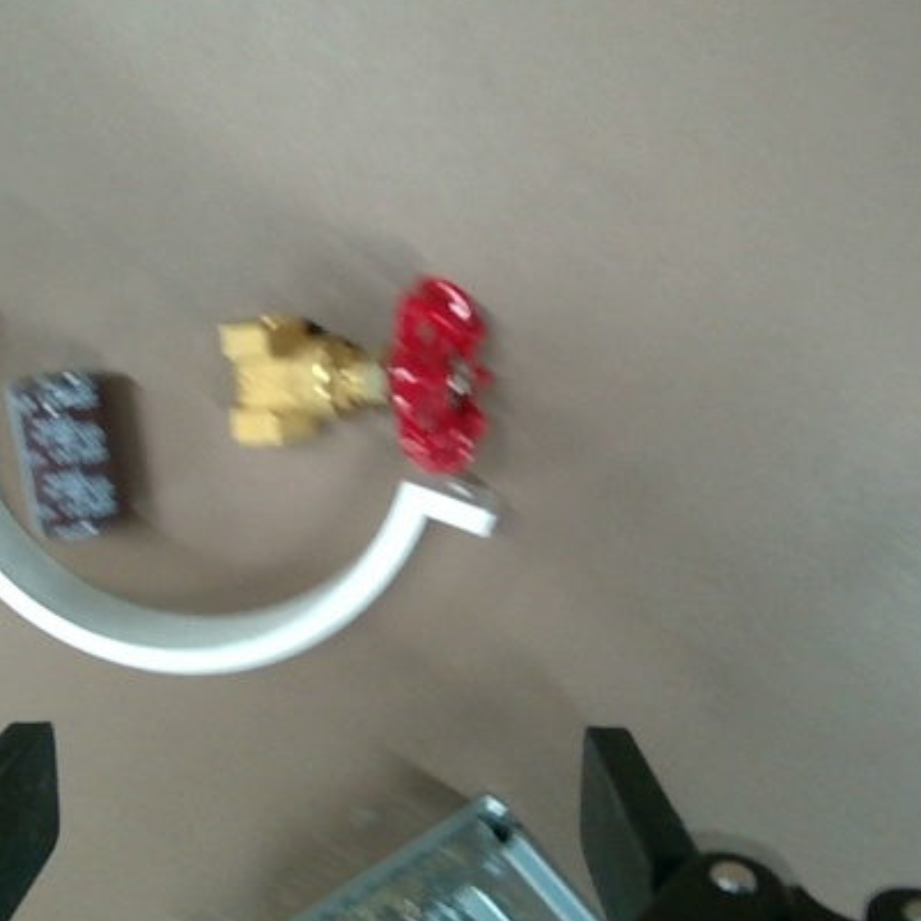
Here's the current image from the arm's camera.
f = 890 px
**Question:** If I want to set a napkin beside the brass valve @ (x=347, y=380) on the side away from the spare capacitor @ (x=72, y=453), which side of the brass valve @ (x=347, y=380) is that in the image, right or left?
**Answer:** right

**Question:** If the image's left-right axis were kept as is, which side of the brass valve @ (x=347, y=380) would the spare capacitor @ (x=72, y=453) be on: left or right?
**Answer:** left

